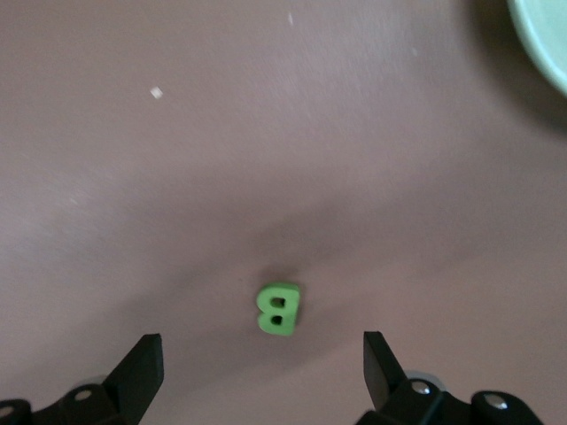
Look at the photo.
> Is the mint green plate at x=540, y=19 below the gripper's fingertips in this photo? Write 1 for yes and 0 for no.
0
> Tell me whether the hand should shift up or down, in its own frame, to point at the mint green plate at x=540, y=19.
up
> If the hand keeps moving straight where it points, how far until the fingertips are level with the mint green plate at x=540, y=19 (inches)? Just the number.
1
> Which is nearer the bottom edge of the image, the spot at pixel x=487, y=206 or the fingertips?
the fingertips
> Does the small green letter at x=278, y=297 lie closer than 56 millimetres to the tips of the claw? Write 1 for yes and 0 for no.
1
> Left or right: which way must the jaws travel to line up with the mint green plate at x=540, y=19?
right
